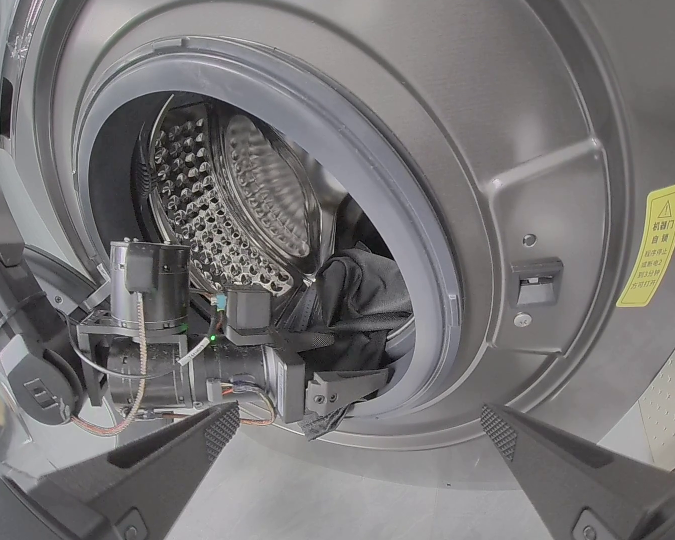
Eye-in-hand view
Question: Can you tell how far the surface at column 594, row 281 is from the camera? In metres, please. Tell me briefly.
Answer: I'd say 0.076 m.

Question: what depth is the surface at column 287, row 495 at
In metres, please. Tell me briefly.
Answer: It's 0.413 m away.

Question: Next, the distance between the surface at column 235, row 137 and the surface at column 594, row 281. In metres, please. Tell me briefly.
Answer: Around 0.509 m.

Question: For the surface at column 235, row 137 and the surface at column 446, row 110, how much farther from the camera is the first? In metres, please. Tell me briefly.
Answer: About 0.353 m further away.

